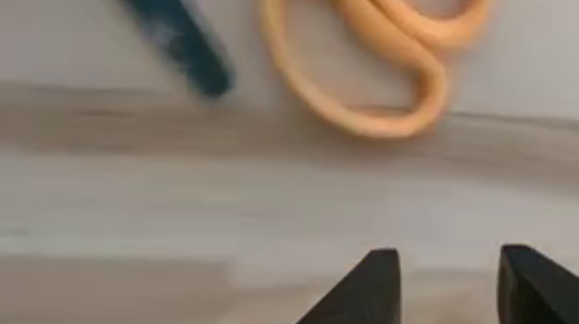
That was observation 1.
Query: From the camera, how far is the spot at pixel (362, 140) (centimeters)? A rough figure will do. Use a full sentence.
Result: The z-distance from the camera to the spot at pixel (362, 140) is 18 cm.
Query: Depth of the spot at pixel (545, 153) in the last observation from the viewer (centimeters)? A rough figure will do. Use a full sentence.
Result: The picture puts the spot at pixel (545, 153) in the last observation at a depth of 18 cm.
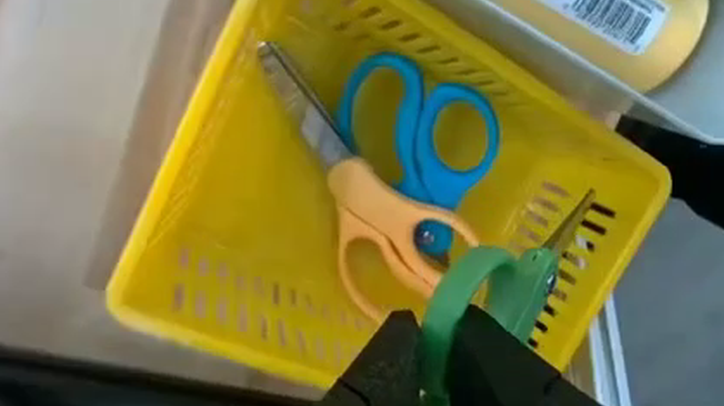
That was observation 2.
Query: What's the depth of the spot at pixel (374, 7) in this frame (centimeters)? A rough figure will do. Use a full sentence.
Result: Judging by eye, the spot at pixel (374, 7) is 16 cm from the camera.
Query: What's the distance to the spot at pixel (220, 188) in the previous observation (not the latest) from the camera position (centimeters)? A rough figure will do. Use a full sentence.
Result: The spot at pixel (220, 188) in the previous observation (not the latest) has a depth from the camera of 18 cm.
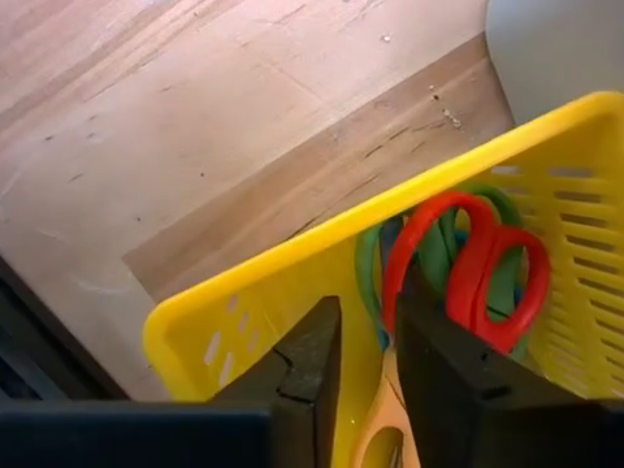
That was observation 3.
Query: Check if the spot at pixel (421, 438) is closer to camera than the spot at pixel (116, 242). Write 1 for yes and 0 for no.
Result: 1
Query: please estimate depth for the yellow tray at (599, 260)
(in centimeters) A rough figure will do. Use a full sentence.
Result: Looking through the camera, the yellow tray at (599, 260) is about 11 cm away.
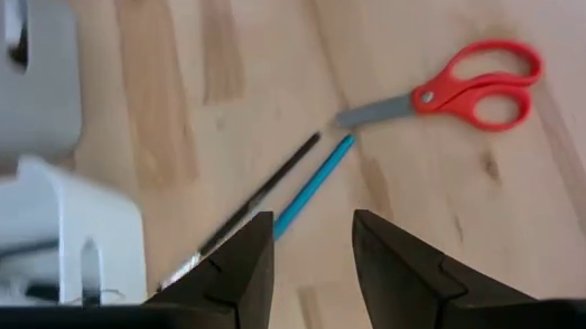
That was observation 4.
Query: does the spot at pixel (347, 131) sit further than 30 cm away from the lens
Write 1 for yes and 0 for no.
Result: 0
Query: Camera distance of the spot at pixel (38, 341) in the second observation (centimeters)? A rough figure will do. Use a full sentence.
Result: In camera coordinates, the spot at pixel (38, 341) in the second observation has a depth of 20 cm.
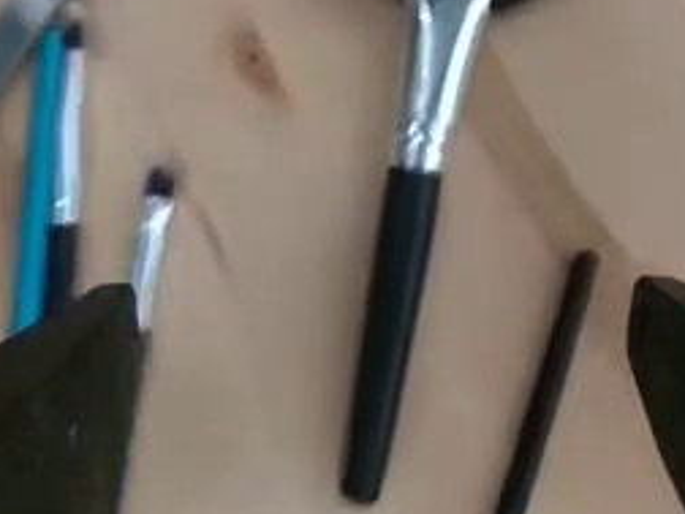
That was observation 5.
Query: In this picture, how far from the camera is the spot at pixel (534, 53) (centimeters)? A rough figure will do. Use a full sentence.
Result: From the viewpoint of this photo, the spot at pixel (534, 53) is 20 cm away.
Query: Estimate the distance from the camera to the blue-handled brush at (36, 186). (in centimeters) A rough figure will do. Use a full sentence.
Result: The camera sees the blue-handled brush at (36, 186) at a depth of 20 cm.
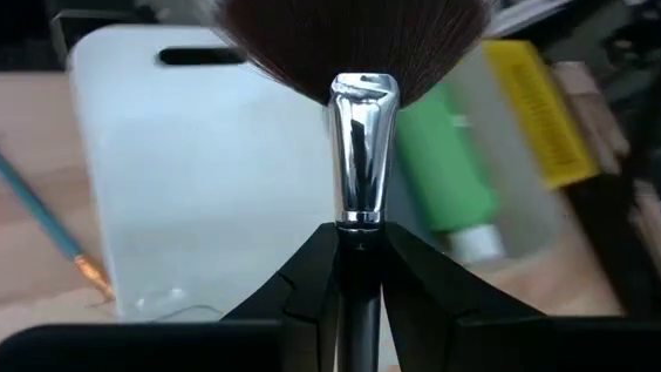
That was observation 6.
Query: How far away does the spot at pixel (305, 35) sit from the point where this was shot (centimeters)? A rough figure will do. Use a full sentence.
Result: From the lens, the spot at pixel (305, 35) is about 9 cm away.
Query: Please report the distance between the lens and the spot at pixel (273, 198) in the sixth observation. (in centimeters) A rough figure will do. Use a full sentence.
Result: From where the picture was taken, the spot at pixel (273, 198) in the sixth observation is about 27 cm away.
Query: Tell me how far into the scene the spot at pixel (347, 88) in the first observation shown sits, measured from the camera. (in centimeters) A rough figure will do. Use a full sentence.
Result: The picture puts the spot at pixel (347, 88) in the first observation shown at a depth of 17 cm.
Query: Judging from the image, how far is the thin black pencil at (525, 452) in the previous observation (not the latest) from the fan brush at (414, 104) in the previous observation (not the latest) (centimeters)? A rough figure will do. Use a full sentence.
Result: The estimated distance from the fan brush at (414, 104) in the previous observation (not the latest) to the thin black pencil at (525, 452) in the previous observation (not the latest) is 8 cm.
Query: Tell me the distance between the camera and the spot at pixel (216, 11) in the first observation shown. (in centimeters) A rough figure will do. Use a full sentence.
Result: The distance from the camera to the spot at pixel (216, 11) in the first observation shown is 17 cm.
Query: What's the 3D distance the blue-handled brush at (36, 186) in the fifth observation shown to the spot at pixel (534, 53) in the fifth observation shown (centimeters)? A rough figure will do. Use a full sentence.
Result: Taking depth into account, the blue-handled brush at (36, 186) in the fifth observation shown and the spot at pixel (534, 53) in the fifth observation shown are 12 cm apart.
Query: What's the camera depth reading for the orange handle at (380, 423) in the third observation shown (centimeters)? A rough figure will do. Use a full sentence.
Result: The estimated depth of the orange handle at (380, 423) in the third observation shown from the camera is 14 cm.
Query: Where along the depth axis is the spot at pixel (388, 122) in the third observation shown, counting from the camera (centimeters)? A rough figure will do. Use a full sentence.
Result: From where the picture was taken, the spot at pixel (388, 122) in the third observation shown is about 13 cm away.
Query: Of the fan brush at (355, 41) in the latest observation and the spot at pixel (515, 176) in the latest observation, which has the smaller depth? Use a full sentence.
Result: Between the spot at pixel (515, 176) in the latest observation and the fan brush at (355, 41) in the latest observation, the nearer to the camera turns out to be the fan brush at (355, 41) in the latest observation.
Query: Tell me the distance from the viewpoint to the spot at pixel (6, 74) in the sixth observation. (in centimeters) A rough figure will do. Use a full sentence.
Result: The distance between the lens and the spot at pixel (6, 74) in the sixth observation is 23 cm.
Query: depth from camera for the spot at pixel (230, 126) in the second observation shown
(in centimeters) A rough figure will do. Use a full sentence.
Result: Judging by eye, the spot at pixel (230, 126) in the second observation shown is 20 cm from the camera.
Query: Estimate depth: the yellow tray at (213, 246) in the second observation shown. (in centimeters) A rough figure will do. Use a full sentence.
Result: The yellow tray at (213, 246) in the second observation shown sits 20 cm from the camera.
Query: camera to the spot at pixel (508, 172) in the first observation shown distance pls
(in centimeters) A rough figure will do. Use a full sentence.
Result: From the lens, the spot at pixel (508, 172) in the first observation shown is about 18 cm away.
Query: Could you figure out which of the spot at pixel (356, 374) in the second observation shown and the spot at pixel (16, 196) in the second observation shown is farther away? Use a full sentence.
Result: Between the spot at pixel (356, 374) in the second observation shown and the spot at pixel (16, 196) in the second observation shown, the one lying at greater depth is the spot at pixel (16, 196) in the second observation shown.
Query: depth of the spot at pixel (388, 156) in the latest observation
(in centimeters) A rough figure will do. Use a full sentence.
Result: Judging by eye, the spot at pixel (388, 156) in the latest observation is 10 cm from the camera.
